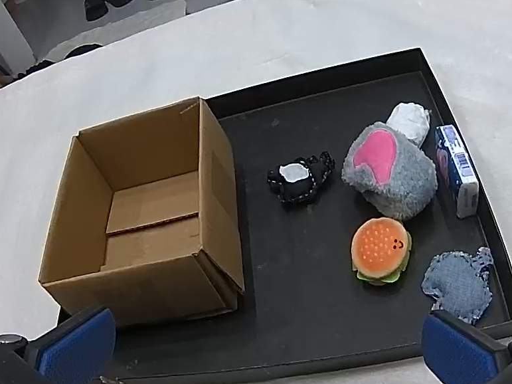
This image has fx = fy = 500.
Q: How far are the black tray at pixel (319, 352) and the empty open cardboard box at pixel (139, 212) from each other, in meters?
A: roughly 0.253 meters
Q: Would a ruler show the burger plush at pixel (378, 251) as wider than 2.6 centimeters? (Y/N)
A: Y
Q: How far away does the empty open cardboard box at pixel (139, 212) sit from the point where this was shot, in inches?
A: roughly 20.7 inches
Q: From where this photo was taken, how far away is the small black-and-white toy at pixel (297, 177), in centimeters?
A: roughly 48.6 centimeters
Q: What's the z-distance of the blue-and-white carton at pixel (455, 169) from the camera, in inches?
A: roughly 15.9 inches
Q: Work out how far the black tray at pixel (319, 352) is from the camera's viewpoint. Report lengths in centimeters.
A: roughly 38.6 centimeters
